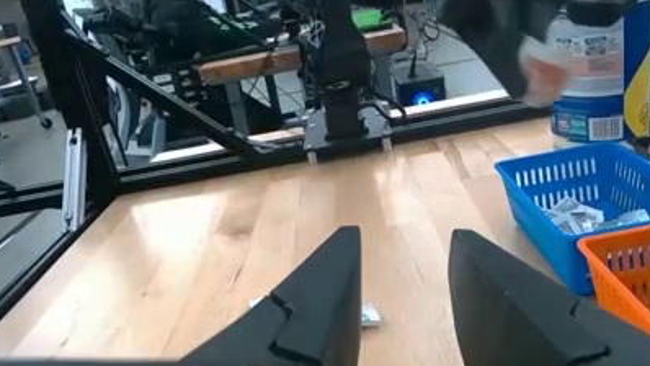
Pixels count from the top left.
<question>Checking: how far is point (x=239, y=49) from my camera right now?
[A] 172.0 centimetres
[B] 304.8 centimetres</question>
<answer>A</answer>
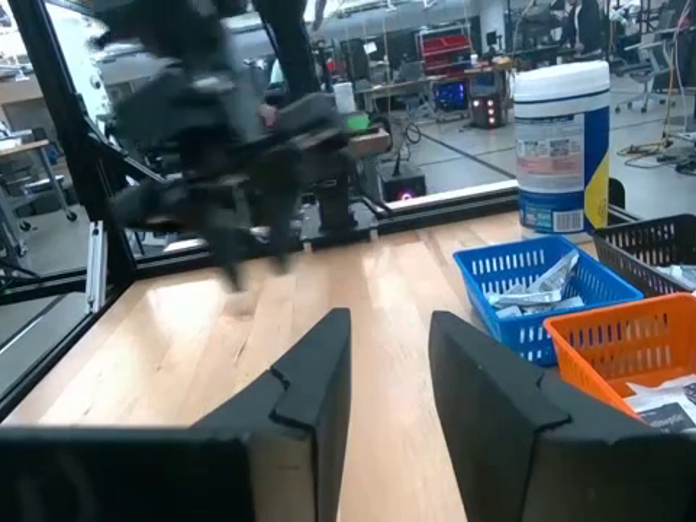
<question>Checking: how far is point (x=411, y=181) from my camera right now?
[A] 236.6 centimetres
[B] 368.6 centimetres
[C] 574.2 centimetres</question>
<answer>A</answer>
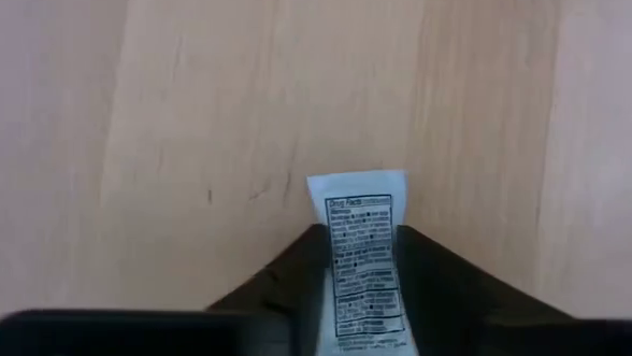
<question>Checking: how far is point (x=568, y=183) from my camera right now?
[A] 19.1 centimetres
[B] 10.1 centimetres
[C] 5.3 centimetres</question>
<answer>B</answer>
